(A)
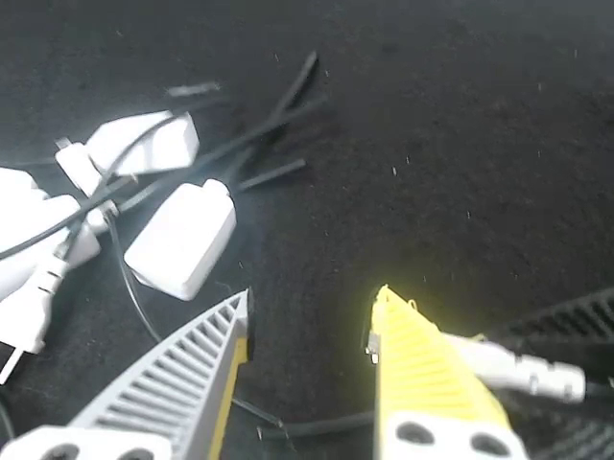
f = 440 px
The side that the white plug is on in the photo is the left.
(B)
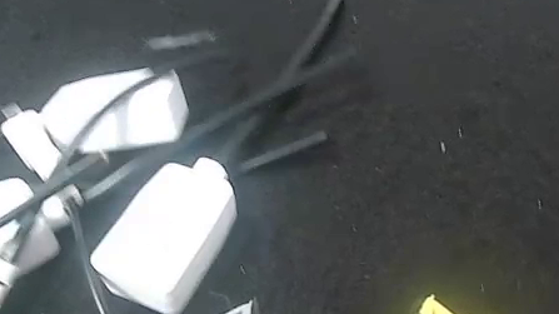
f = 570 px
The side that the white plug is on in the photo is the left.
